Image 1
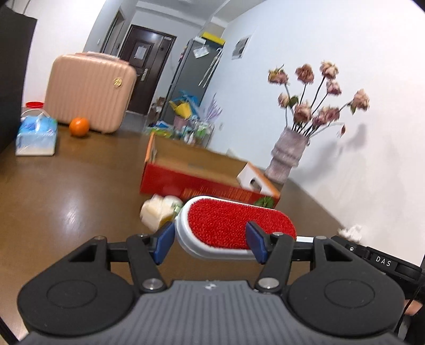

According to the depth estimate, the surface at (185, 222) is 13.9 centimetres from the camera.
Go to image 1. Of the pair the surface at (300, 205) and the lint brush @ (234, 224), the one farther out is the surface at (300, 205).
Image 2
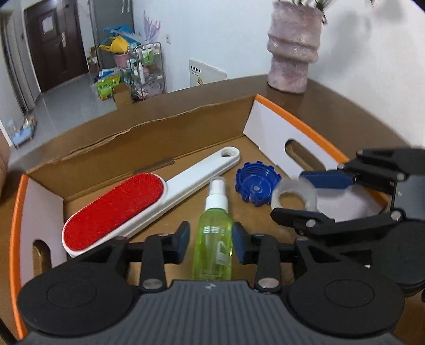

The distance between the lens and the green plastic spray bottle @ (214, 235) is 13.8 centimetres.
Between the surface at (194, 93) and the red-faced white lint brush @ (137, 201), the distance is 31.8 centimetres.
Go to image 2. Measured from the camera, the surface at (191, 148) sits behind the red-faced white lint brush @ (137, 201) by 8.3 centimetres.
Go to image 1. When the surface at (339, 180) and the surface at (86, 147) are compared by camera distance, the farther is the surface at (339, 180).
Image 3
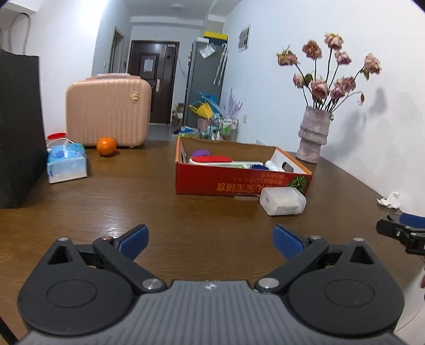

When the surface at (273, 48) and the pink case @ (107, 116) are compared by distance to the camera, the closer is the pink case @ (107, 116).
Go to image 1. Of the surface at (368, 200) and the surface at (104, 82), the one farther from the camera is the surface at (368, 200).
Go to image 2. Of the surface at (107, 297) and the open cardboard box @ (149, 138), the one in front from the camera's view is the surface at (107, 297).
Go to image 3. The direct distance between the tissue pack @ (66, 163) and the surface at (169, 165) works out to 28.3 centimetres.
